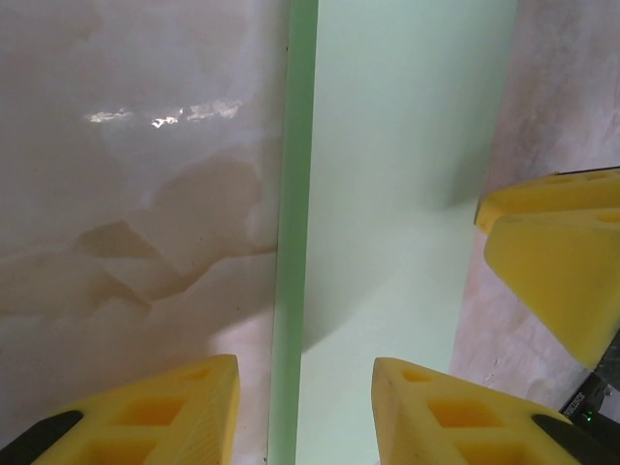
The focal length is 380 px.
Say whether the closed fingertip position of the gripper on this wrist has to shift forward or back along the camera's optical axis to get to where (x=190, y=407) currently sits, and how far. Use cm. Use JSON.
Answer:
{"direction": "back", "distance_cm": 2.8}

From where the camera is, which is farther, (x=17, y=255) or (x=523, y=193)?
(x=523, y=193)

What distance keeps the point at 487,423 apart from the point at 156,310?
0.227 feet

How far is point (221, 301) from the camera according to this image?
93mm

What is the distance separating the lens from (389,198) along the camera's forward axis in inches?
4.74

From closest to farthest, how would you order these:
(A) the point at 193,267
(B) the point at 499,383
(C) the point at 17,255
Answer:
1. (C) the point at 17,255
2. (A) the point at 193,267
3. (B) the point at 499,383

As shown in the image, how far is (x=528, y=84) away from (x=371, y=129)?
0.312 ft

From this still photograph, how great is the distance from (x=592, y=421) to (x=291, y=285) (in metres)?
0.39

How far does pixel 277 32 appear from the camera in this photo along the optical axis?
8.3cm

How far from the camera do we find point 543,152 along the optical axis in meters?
0.18

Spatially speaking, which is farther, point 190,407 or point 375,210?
point 375,210

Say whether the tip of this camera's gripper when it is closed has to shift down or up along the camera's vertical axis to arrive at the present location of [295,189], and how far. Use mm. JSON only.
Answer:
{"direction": "up", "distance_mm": 46}

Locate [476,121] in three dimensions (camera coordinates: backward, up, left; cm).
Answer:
(-13.9, 4.2, -6.3)

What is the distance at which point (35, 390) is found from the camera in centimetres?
7.3

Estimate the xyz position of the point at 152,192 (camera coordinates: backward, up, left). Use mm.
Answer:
(-76, 9, 30)

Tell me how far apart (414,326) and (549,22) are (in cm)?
13.6

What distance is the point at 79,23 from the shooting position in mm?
61

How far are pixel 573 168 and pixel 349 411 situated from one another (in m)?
0.19

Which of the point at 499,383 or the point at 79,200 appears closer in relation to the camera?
the point at 79,200

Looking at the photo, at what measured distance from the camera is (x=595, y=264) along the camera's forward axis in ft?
0.26

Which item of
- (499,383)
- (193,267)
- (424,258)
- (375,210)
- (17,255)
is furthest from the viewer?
(499,383)

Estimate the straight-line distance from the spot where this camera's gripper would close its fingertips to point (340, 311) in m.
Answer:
0.03

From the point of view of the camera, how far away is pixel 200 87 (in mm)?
76

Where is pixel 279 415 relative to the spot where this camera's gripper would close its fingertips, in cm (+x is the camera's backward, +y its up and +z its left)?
(-2.3, -2.1, 0.8)

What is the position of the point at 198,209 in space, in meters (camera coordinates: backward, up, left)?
(-0.083, 0.006, 0.023)

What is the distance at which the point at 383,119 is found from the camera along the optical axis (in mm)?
109

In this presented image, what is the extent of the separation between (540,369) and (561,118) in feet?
0.63
